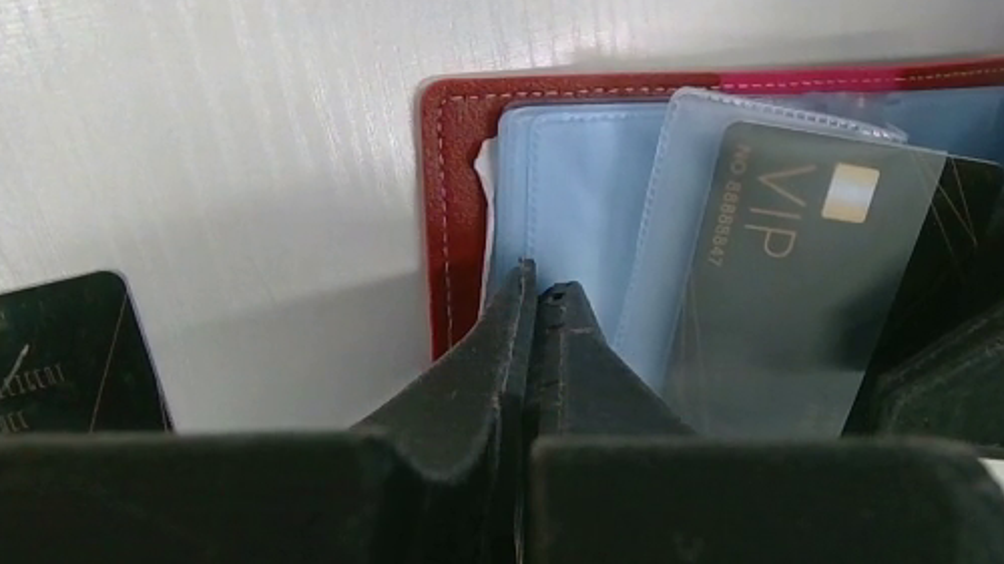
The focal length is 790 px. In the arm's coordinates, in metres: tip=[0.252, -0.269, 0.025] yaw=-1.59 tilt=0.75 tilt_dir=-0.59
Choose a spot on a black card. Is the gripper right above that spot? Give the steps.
Black card: pixel (41, 362)
Where the gripper would land: (529, 279)
Gap right in the image ≈ -0.084 m
Gap up in the image ≈ -0.001 m
Image right, in the arm's axes = (cos(yaw), sin(yaw)) = (cos(-1.59), sin(-1.59)) = (-0.019, -1.000)
Image up, in the arm's axes = (-sin(yaw), cos(yaw)) = (1.000, -0.019)
Move = gap right * image right + gap up * image up = -0.084 * (-0.019, -1.000) + (-0.001) * (1.000, -0.019) = (0.001, 0.084) m
Target = tip + move = (0.252, -0.269) + (0.001, 0.084) = (0.253, -0.185) m
Distance to move = sqrt(0.001^2 + 0.084^2) = 0.084 m
Lined up (within 0.02 m)? 0.084 >= 0.02, so no
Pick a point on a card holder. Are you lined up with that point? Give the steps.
Card holder: pixel (458, 191)
Where the gripper would land: (529, 279)
Gap right in the image ≈ -0.014 m
Gap up in the image ≈ 0.020 m
Image right, in the arm's axes = (cos(yaw), sin(yaw)) = (cos(-1.59), sin(-1.59)) = (-0.019, -1.000)
Image up, in the arm's axes = (-sin(yaw), cos(yaw)) = (1.000, -0.019)
Move = gap right * image right + gap up * image up = -0.014 * (-0.019, -1.000) + 0.020 * (1.000, -0.019) = (0.020, 0.014) m
Target = tip + move = (0.252, -0.269) + (0.020, 0.014) = (0.272, -0.255) m
Distance to move = sqrt(0.020^2 + 0.014^2) = 0.024 m
Lined up (within 0.02 m)? 0.024 >= 0.02, so no
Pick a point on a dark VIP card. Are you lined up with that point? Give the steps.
Dark VIP card: pixel (824, 261)
Where the gripper would land: (529, 279)
Gap right in the image ≈ 0.046 m
Gap up in the image ≈ 0.006 m
Image right, in the arm's axes = (cos(yaw), sin(yaw)) = (cos(-1.59), sin(-1.59)) = (-0.019, -1.000)
Image up, in the arm's axes = (-sin(yaw), cos(yaw)) = (1.000, -0.019)
Move = gap right * image right + gap up * image up = 0.046 * (-0.019, -1.000) + 0.006 * (1.000, -0.019) = (0.005, -0.046) m
Target = tip + move = (0.252, -0.269) + (0.005, -0.046) = (0.257, -0.315) m
Distance to move = sqrt(0.005^2 + (-0.046)^2) = 0.046 m
Lined up (within 0.02 m)? 0.046 >= 0.02, so no
